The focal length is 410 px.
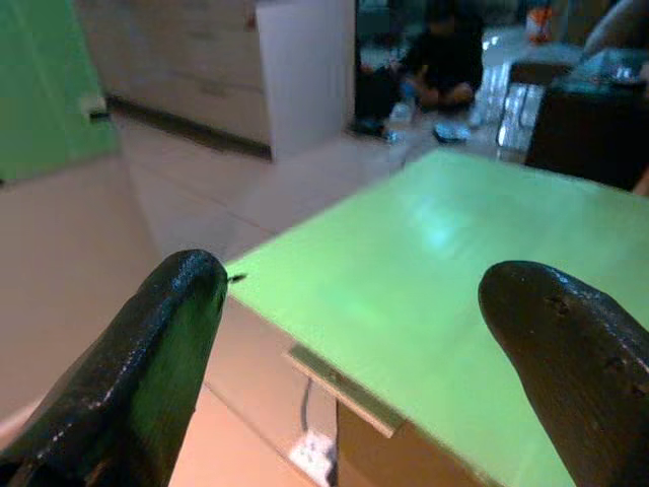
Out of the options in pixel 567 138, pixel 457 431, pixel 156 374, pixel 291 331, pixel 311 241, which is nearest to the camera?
pixel 156 374

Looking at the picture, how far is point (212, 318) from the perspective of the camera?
3.67 inches

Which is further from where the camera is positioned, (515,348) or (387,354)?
(387,354)

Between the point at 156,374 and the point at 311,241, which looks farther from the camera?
the point at 311,241

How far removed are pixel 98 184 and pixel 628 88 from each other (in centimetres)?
110.0

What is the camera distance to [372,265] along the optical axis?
0.446m

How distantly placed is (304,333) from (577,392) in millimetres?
303

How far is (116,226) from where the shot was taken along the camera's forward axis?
85.2 cm

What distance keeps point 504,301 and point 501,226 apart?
0.443 metres

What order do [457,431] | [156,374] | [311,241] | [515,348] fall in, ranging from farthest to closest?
[311,241] > [457,431] > [515,348] > [156,374]

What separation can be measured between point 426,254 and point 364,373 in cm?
17.6

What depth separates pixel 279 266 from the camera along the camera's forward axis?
1.443ft

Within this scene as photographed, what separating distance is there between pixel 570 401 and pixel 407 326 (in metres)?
0.304

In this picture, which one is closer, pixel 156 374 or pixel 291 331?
pixel 156 374

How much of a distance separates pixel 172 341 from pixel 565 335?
72 mm

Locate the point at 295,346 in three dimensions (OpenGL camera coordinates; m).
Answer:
(-0.027, -0.099, -0.380)

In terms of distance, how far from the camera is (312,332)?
0.367 meters

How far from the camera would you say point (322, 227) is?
1.639 feet

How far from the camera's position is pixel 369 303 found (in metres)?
0.399

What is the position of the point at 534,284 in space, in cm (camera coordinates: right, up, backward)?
(4.1, -0.9, -8.1)

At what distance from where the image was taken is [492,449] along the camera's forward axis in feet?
0.909

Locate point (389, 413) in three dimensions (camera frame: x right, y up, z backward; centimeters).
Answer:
(4.9, -13.2, -31.1)

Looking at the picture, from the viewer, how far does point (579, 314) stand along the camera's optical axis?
7.2cm
